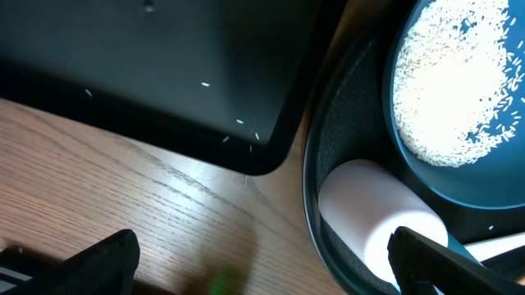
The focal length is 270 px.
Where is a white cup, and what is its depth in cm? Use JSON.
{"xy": [369, 204], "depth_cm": 18.5}
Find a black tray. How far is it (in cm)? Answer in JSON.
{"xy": [47, 24], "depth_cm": 20.2}
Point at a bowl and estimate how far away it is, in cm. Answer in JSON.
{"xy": [480, 185], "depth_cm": 22.8}
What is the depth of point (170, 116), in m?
0.22
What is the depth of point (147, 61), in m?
0.21
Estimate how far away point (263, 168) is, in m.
0.22
